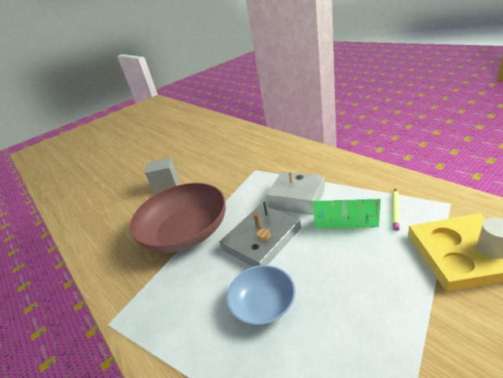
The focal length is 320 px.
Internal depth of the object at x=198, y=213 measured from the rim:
1.6 in
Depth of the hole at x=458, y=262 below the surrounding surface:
0.2 in
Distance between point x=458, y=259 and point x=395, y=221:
4.3 in
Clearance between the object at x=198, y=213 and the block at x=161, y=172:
2.5 in
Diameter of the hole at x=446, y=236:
1.6 in
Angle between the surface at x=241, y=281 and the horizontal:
54°
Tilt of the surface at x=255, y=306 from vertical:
90°
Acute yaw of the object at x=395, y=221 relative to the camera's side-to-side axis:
71°
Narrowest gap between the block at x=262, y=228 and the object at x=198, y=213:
0.8 in
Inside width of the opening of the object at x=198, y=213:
7.0 in
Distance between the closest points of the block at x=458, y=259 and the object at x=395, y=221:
0.5 in
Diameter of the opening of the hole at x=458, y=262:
1.5 in
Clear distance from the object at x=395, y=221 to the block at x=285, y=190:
5.0 in
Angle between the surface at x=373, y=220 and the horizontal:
90°
